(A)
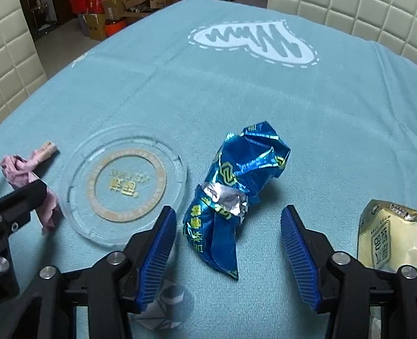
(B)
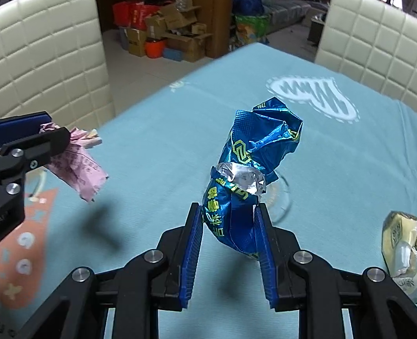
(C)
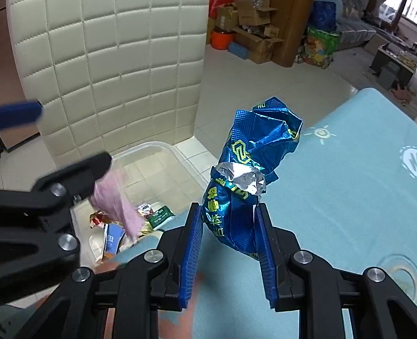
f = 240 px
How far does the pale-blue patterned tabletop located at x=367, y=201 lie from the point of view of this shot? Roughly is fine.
24 cm.
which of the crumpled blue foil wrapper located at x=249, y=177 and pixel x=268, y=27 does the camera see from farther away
Pixel x=268, y=27 sits farther back.
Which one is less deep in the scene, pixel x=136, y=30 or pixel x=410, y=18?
The nearer one is pixel x=136, y=30.
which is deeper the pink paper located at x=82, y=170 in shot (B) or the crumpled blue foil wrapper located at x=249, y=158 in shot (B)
I'd go with the pink paper.
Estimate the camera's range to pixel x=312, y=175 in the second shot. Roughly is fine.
Depth: 25 cm.
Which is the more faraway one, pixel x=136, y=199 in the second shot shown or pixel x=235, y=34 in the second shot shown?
The farther one is pixel x=235, y=34 in the second shot shown.
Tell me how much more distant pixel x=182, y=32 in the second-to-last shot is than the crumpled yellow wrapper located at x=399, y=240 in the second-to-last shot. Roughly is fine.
184 cm behind.
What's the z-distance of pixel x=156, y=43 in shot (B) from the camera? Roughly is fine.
I'd estimate 208 cm.
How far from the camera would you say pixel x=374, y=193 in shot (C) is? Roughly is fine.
Looks like 24 cm.
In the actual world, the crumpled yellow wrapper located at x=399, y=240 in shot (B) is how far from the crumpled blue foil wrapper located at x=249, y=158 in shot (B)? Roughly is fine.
About 17 cm.
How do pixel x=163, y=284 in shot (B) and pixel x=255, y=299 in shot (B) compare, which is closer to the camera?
The nearer one is pixel x=163, y=284 in shot (B).
